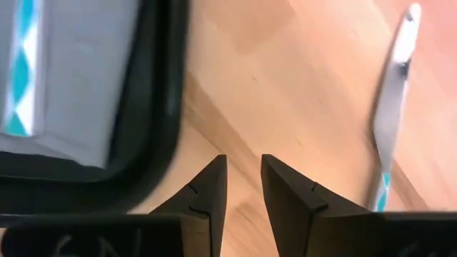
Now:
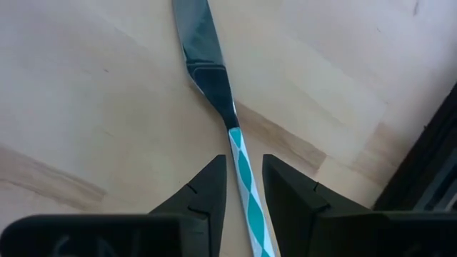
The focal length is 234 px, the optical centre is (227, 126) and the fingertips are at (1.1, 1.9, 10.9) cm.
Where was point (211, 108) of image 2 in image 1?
[373, 149]
